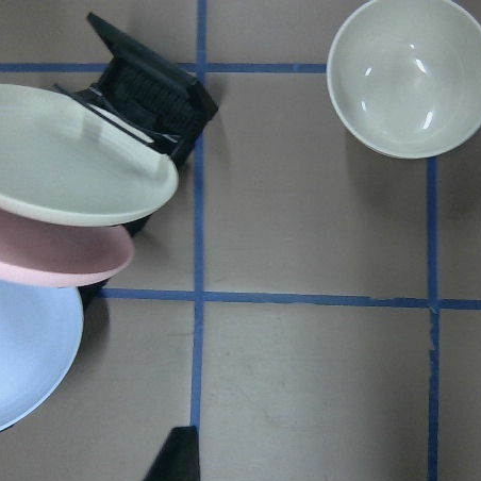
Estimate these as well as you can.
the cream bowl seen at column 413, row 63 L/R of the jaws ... Right.
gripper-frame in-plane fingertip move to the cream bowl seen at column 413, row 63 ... 9.0cm right, 21.2cm up.
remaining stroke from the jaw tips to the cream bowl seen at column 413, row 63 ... 35.9cm.
